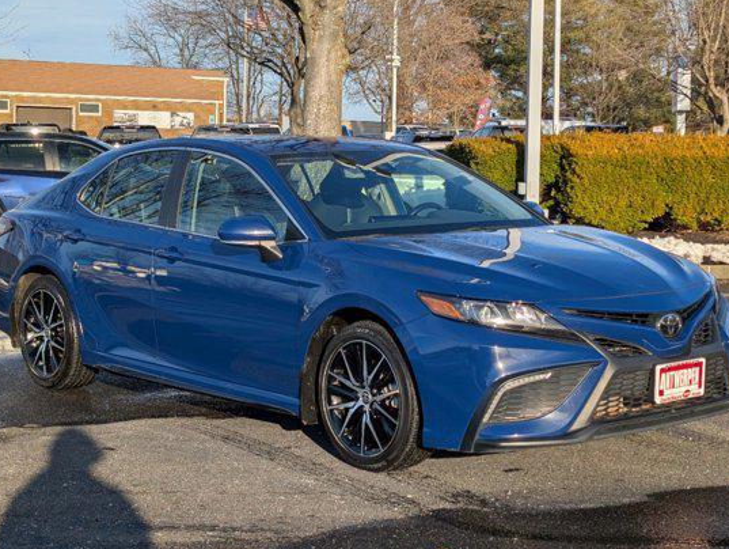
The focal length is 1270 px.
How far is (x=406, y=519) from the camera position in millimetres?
5141

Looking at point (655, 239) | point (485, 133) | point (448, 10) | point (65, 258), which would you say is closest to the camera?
point (65, 258)

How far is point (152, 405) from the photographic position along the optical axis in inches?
298

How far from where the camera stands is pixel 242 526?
5.06 m

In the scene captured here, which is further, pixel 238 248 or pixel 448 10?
pixel 448 10

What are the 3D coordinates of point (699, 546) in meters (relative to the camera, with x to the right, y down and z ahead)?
(1.27, 1.03, 4.77)

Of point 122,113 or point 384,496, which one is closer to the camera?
point 384,496

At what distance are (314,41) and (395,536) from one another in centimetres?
1379

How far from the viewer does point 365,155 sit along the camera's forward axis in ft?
23.3

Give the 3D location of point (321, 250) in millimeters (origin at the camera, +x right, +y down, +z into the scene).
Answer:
(-211, -115, 6162)

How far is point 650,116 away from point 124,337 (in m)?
58.6

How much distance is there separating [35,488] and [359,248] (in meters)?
1.84

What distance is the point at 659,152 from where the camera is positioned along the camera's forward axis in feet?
58.4

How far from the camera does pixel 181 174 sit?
7.17 m

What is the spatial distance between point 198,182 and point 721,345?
9.72ft

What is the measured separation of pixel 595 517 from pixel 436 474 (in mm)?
932

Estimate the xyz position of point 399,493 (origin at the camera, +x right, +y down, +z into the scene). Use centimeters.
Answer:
(15, 96, 553)

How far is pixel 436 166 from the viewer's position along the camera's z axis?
7412 millimetres

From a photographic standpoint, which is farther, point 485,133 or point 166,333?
point 485,133

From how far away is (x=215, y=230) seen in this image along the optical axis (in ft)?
22.3

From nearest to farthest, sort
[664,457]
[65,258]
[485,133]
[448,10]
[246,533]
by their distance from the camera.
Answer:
[246,533]
[664,457]
[65,258]
[485,133]
[448,10]

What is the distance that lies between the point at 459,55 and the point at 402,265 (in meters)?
43.4

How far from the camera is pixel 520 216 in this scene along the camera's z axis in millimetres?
7103
